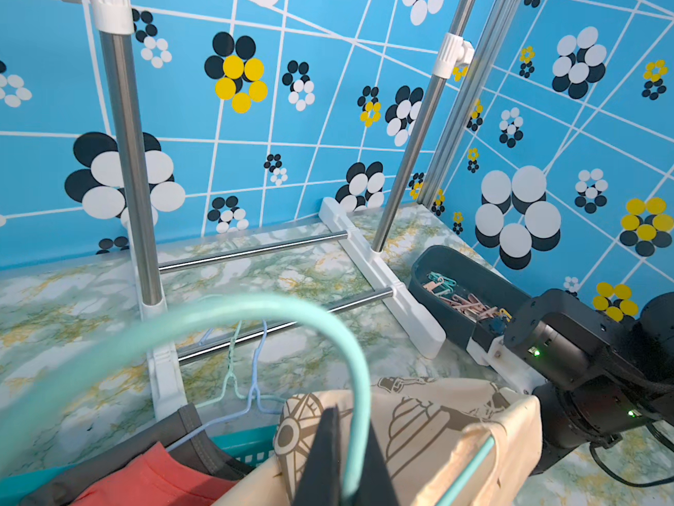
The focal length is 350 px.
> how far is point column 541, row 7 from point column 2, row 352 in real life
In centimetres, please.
104.3cm.
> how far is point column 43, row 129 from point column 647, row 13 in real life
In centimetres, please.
95.1cm.
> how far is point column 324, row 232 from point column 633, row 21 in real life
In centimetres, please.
66.3cm.
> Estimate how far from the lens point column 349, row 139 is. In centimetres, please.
75.4cm.
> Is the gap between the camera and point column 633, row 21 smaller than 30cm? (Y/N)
N.
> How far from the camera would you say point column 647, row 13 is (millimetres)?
558mm.
